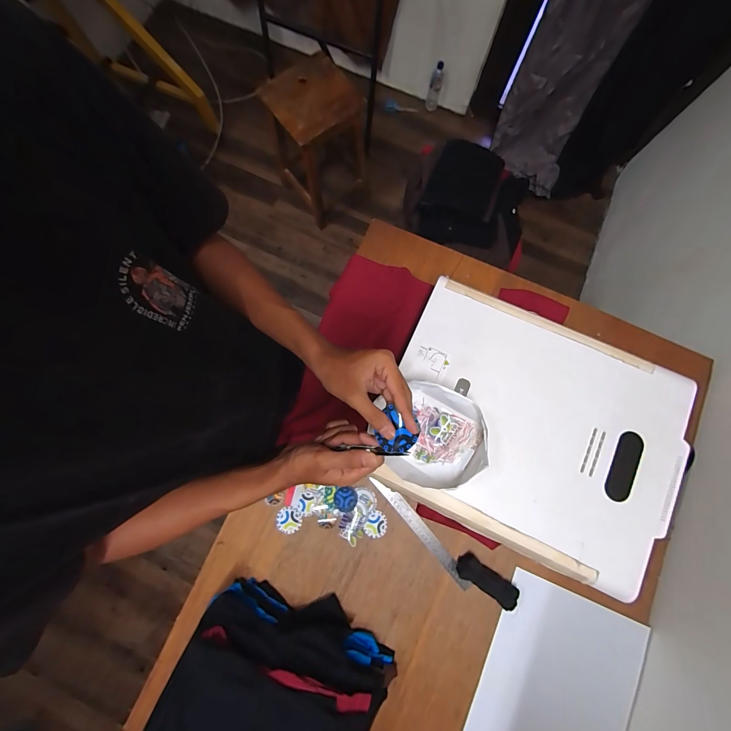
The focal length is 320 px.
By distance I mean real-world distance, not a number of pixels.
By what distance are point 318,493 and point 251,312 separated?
0.46m

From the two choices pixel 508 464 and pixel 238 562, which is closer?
pixel 508 464

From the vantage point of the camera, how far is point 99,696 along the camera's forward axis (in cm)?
130.3

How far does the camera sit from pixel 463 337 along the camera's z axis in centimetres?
59.3

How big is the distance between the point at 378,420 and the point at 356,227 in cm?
153.4

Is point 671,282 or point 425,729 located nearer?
point 425,729

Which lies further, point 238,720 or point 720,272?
point 720,272

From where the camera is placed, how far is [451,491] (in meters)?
0.54

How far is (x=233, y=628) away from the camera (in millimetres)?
565

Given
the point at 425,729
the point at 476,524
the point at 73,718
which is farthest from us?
the point at 73,718

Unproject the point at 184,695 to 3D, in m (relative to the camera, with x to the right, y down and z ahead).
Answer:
(-0.359, 0.654, 0.628)

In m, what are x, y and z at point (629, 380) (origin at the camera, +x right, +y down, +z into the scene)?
(0.478, 0.028, 0.573)

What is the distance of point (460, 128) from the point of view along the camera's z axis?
1.86m

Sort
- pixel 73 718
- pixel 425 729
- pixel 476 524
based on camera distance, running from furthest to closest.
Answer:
1. pixel 73 718
2. pixel 425 729
3. pixel 476 524

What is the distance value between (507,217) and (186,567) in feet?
6.34

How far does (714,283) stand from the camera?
4.717 feet

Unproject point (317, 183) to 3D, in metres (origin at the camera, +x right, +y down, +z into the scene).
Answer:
(-0.226, -0.857, 1.493)

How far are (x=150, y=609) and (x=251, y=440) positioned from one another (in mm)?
1507

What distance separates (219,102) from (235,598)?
2313 millimetres

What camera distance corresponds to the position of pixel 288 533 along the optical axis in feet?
2.26

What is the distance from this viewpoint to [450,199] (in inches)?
41.12

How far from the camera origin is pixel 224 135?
1.76m

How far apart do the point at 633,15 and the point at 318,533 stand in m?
2.19
